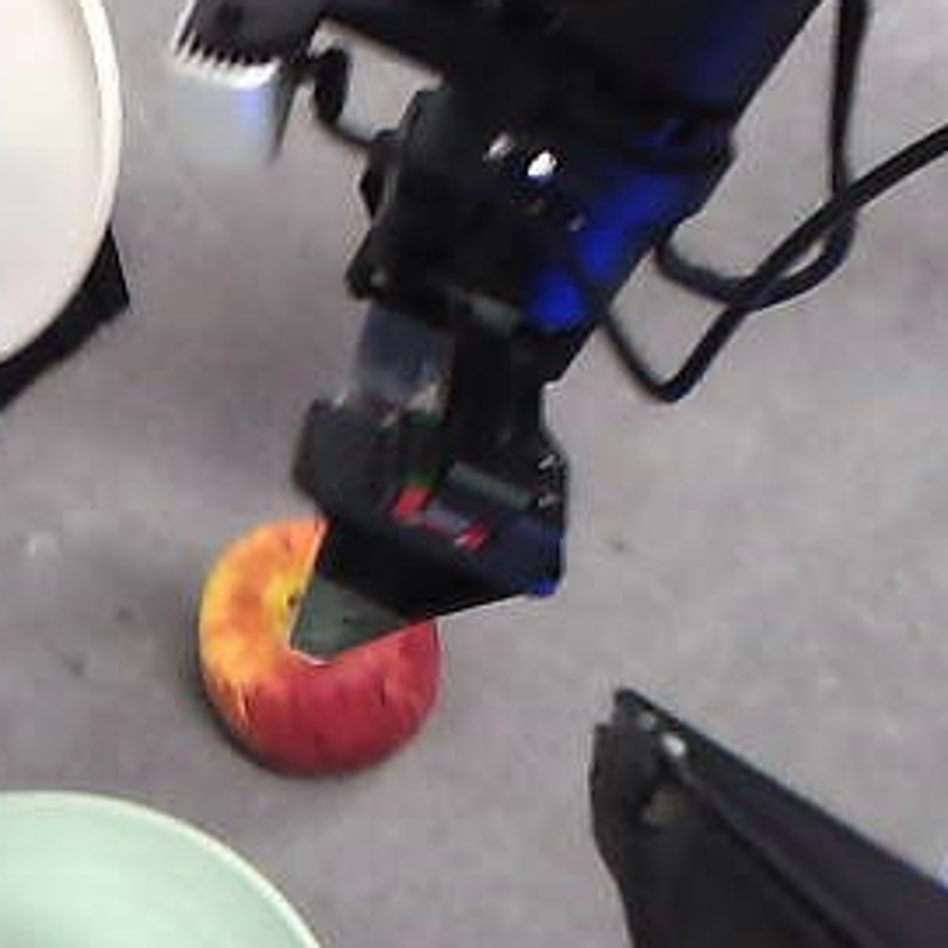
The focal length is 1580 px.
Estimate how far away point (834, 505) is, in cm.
52.4
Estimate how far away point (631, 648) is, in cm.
49.7
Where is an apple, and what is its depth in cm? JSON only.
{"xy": [306, 715], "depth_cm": 43.8}
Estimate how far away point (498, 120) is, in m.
0.30
